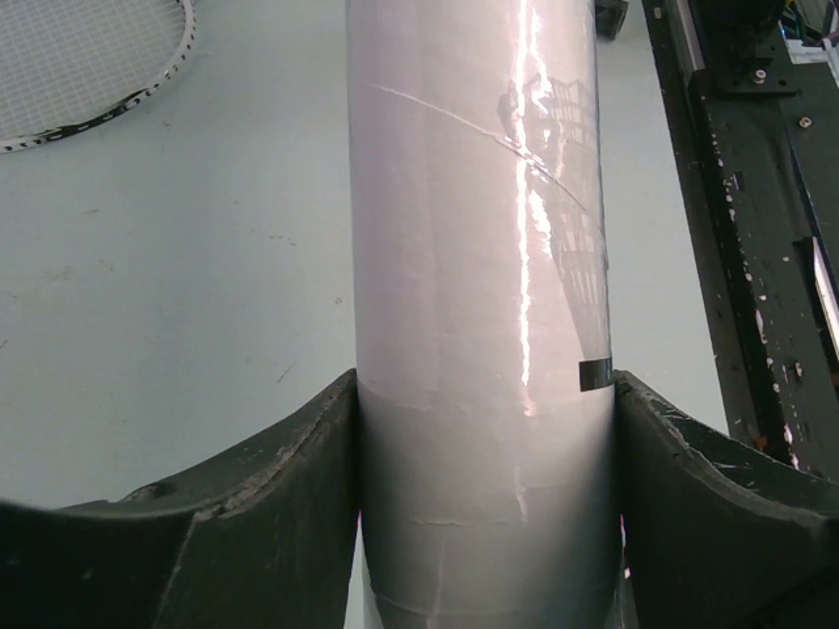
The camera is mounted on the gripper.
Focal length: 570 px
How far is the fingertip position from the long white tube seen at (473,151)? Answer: about 2.5 in
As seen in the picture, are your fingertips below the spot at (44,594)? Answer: no
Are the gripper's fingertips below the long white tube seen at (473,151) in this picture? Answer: yes
